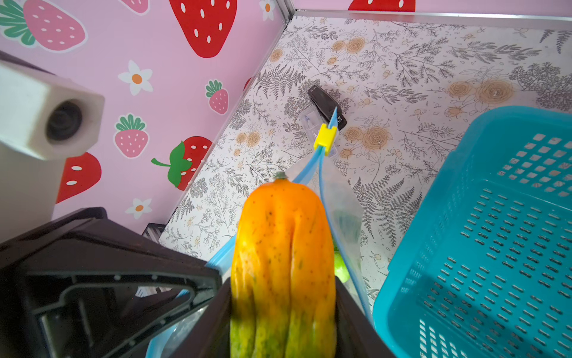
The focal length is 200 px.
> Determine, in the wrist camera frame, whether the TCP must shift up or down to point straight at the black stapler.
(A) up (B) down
(A)
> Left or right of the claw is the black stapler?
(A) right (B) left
(A)
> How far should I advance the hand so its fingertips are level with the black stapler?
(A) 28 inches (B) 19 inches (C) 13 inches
(C)
